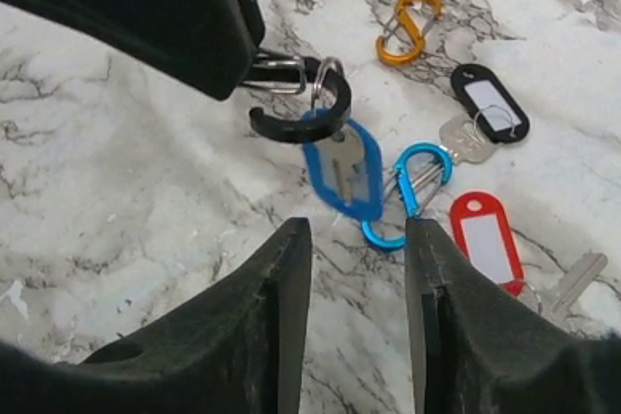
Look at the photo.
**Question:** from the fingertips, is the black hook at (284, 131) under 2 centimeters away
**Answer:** No

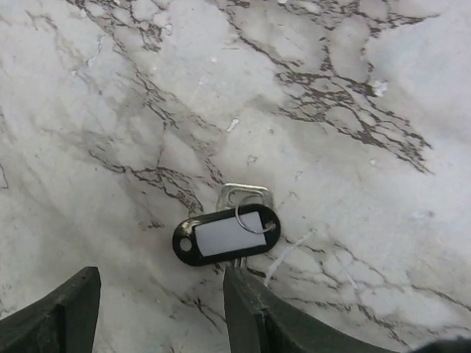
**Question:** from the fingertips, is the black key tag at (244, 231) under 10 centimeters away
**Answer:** Yes

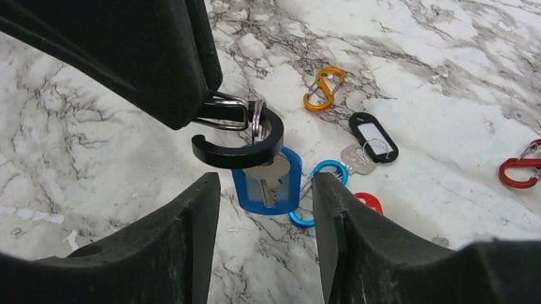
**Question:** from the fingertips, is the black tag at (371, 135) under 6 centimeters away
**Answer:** No

